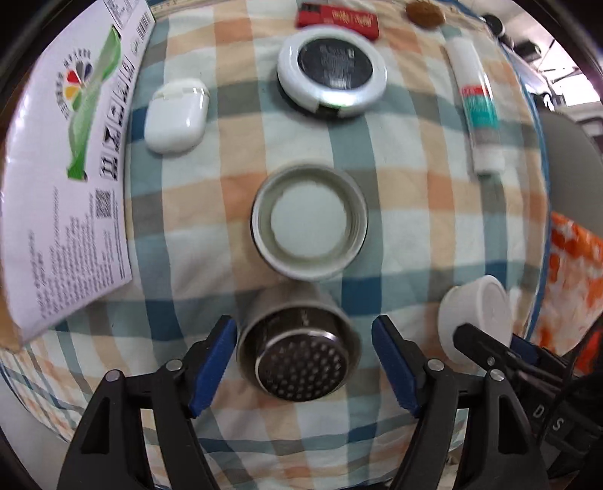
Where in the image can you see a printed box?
(64, 181)

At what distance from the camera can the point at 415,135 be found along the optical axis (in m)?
0.153

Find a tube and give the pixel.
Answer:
(479, 109)

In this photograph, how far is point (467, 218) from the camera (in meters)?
0.168

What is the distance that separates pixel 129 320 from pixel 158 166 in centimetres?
12.2

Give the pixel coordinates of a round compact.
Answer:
(331, 75)

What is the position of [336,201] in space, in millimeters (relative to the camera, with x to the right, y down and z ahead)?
(22, -36, 147)

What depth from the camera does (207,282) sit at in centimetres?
14.9

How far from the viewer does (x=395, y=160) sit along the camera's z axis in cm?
15.4

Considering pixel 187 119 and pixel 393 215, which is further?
pixel 393 215

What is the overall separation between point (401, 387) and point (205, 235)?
141 mm

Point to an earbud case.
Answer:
[176,115]

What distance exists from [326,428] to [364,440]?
59mm

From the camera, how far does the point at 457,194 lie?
0.164m

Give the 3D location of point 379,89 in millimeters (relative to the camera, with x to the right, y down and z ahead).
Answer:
(54, -116, 124)

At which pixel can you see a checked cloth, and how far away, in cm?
(410, 211), 16.1 cm

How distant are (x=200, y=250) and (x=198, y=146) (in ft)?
0.238

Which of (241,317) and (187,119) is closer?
(187,119)

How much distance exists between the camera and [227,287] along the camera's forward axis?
151 mm

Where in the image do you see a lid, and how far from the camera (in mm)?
(309, 220), 148 mm

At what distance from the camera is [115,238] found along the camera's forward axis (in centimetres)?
11.8

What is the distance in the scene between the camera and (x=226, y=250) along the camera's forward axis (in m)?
0.148

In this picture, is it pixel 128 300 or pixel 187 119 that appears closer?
pixel 187 119
